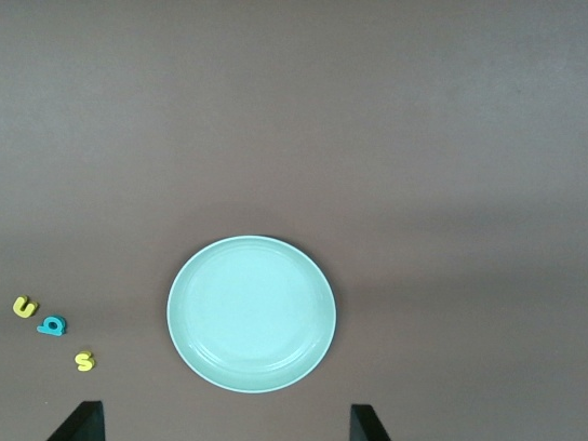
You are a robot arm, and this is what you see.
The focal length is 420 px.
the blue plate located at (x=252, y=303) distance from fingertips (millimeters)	349
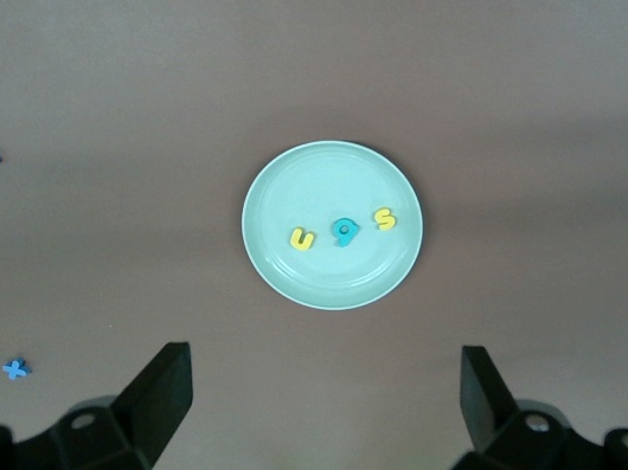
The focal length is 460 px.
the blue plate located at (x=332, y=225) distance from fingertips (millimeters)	364
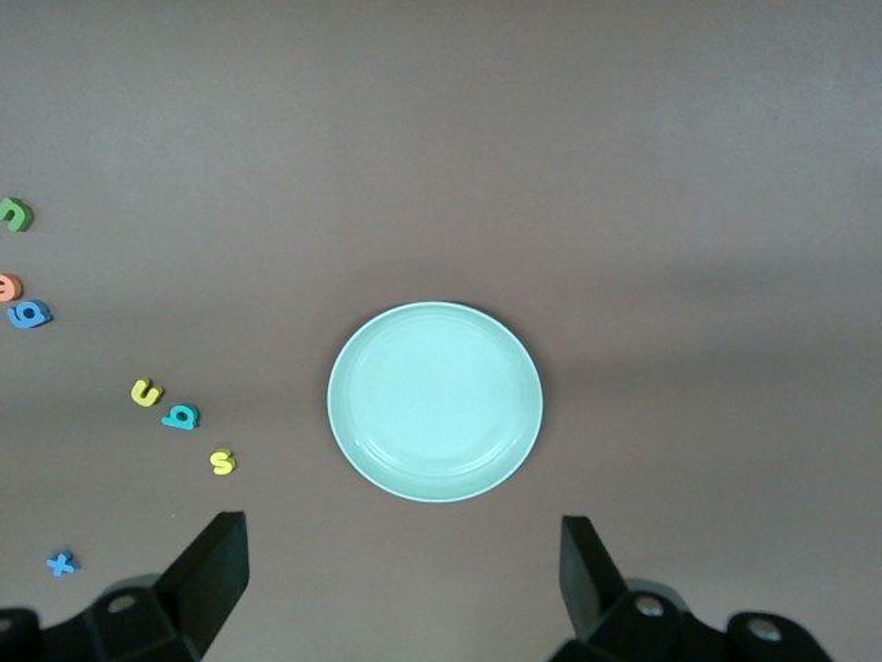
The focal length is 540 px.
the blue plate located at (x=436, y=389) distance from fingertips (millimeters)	350
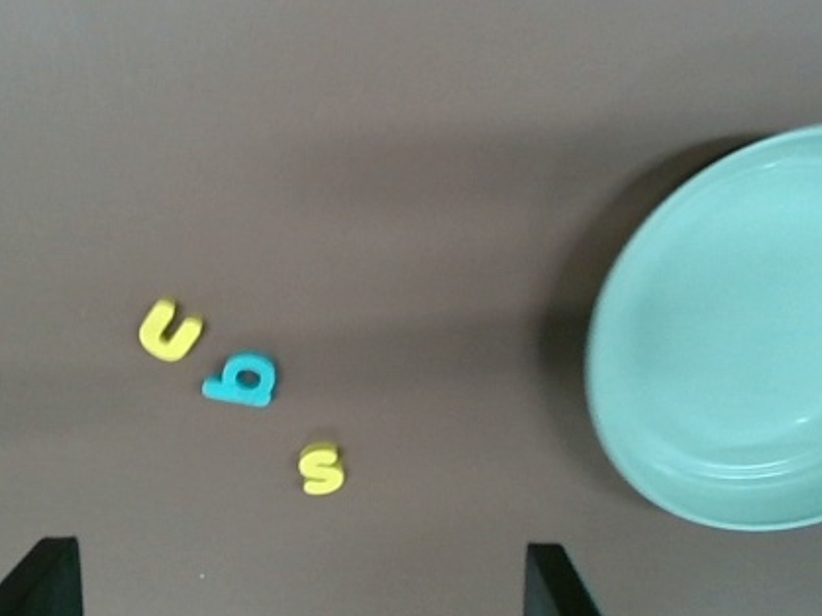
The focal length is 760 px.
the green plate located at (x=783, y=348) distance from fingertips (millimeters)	299
